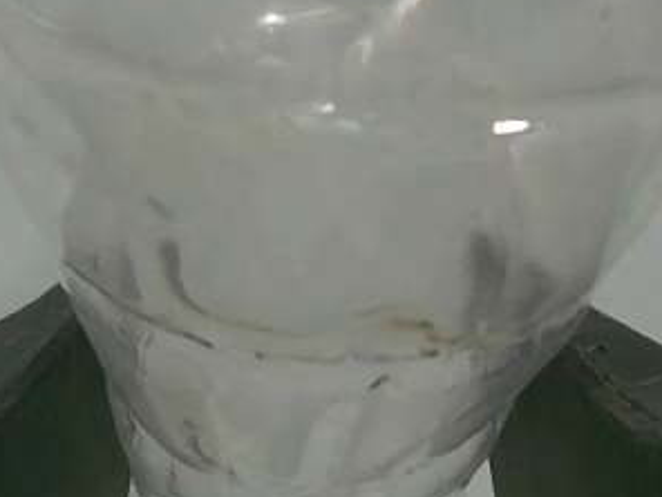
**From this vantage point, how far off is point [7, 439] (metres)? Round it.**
~0.08 m

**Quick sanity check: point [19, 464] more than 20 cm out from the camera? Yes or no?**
no

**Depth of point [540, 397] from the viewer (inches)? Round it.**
~4 in

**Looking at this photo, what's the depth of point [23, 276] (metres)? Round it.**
~0.37 m

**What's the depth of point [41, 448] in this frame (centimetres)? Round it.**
~9 cm

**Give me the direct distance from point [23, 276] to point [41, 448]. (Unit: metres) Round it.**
~0.30 m

